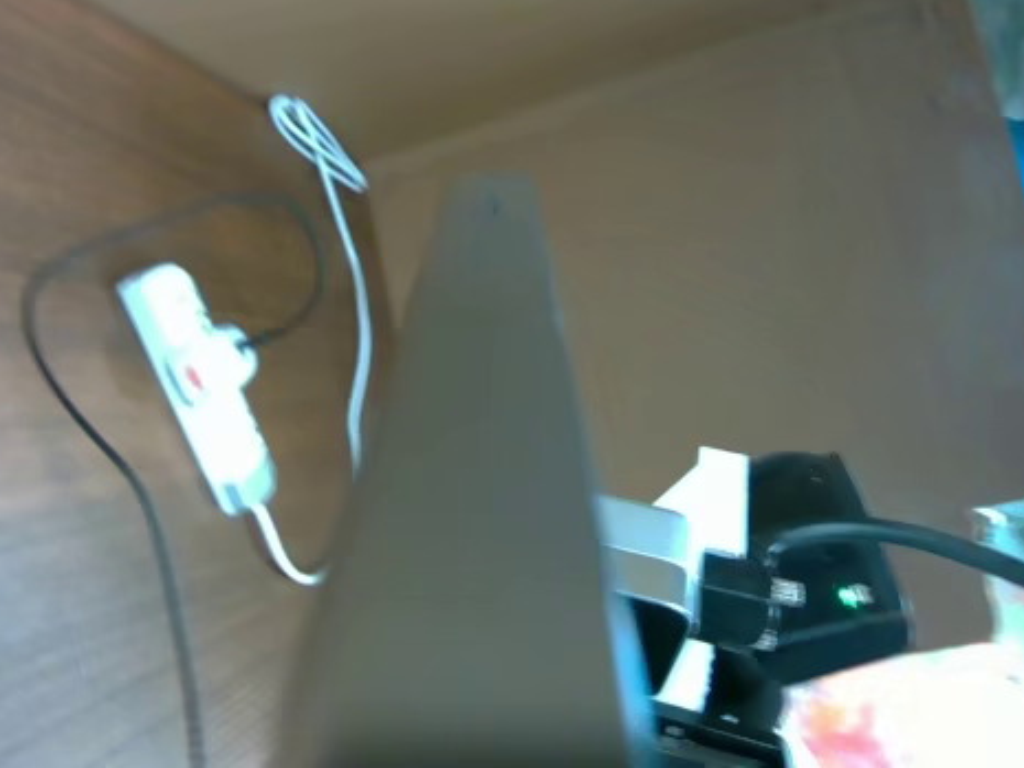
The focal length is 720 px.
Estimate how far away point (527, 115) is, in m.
0.904
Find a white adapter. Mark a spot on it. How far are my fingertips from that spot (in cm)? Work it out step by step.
Where the fingertips would meet: at (487, 626), depth ≈ 9.5 cm
White adapter: at (201, 359), depth ≈ 52.9 cm
Ahead = object depth − fingertip depth = 52.9 − 9.5 = 43.4 cm
Right of the fingertips ≈ -21.6 cm
Down from the fingertips ≈ -4.4 cm
Total distance = √(ahead² + right² + down²) = √(43.4² + (-21.6)² + (-4.4)²) = 48.7 cm
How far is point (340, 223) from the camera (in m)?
0.915
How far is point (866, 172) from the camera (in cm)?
80.0
